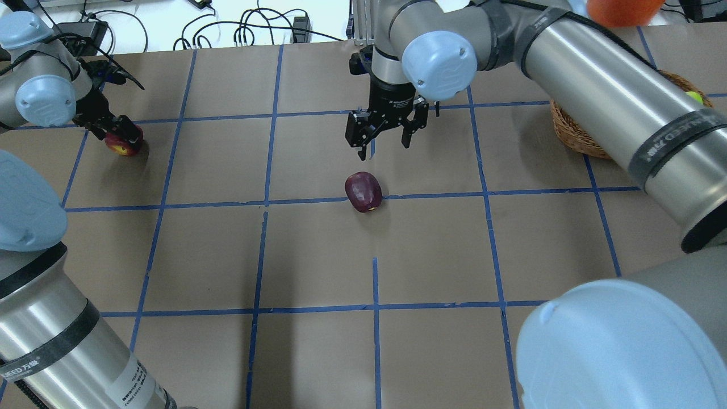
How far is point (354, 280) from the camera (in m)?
0.81
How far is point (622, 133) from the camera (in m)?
0.34
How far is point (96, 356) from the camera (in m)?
0.41
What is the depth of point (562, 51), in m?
0.40
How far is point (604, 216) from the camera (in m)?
0.84
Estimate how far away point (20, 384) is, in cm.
38.4
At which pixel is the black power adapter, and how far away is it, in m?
(299, 36), 1.169 m
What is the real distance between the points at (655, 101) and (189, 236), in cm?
84.0
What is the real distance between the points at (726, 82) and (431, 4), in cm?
91.9
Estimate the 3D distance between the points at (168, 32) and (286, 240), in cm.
84.4
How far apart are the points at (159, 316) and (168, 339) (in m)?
0.05
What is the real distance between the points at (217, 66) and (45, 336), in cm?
87.0
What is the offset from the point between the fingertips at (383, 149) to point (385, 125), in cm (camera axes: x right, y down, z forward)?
0.0, -3.1, -7.9
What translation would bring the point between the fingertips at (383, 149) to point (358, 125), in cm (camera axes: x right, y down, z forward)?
-4.7, -2.7, -9.5
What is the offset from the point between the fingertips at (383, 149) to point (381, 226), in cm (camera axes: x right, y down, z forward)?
0.0, 15.1, 10.2
